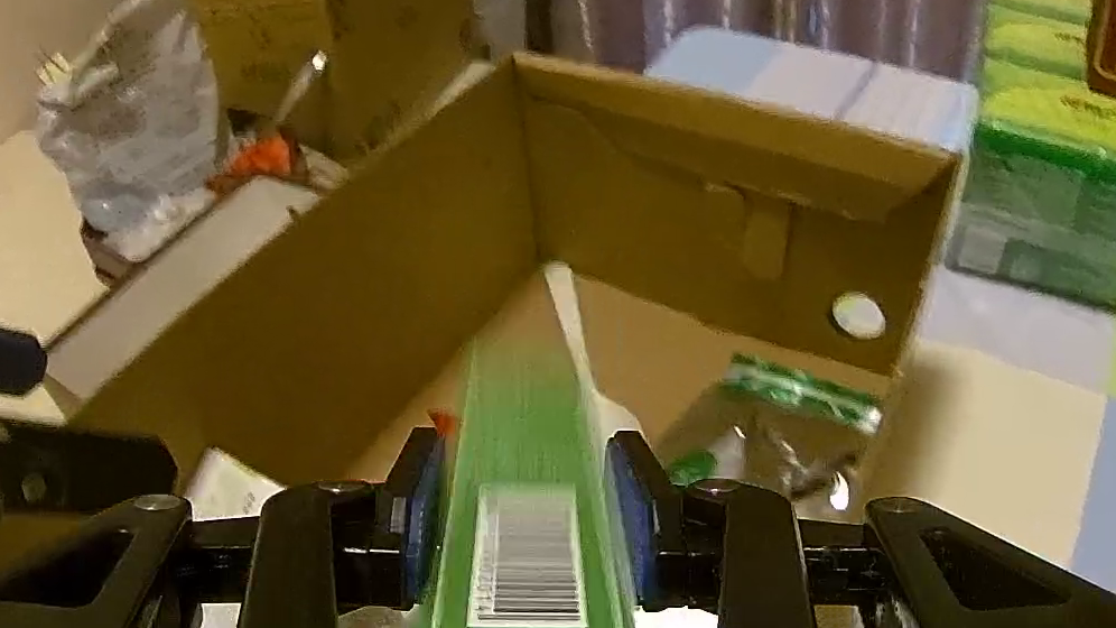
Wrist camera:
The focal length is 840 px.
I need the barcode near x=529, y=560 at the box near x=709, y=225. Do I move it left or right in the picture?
Right.
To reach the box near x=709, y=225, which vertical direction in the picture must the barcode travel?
Up.
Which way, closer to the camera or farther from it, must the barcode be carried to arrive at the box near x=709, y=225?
Farther.
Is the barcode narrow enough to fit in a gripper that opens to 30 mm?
Yep.
